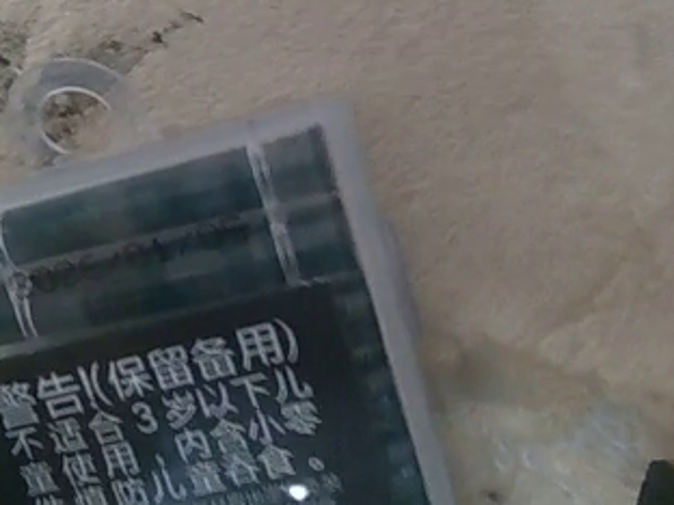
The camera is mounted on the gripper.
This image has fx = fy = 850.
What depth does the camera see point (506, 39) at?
It's 0.083 m away.
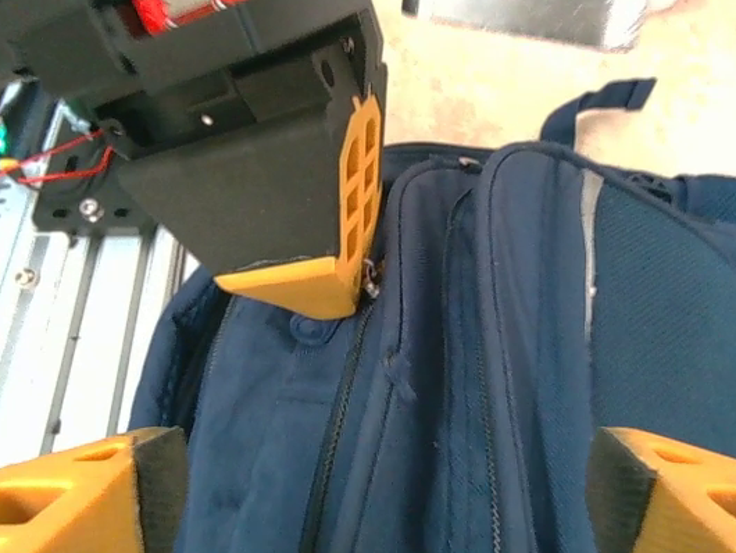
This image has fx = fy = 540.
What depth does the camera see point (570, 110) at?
It's 0.357 m away.
